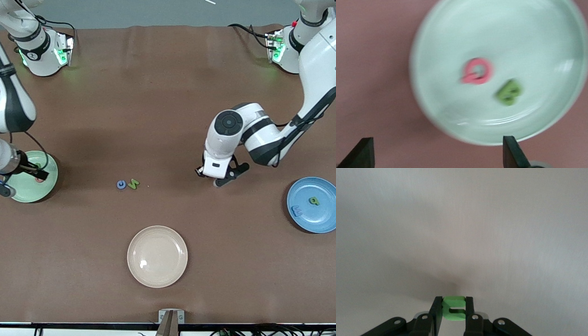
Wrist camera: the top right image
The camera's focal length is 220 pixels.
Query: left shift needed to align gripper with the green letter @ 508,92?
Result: No
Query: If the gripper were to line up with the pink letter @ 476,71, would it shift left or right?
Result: Pretty sure it's right.
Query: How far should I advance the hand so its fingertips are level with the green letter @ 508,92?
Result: 4 in more.
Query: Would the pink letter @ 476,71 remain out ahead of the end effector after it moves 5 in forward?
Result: No
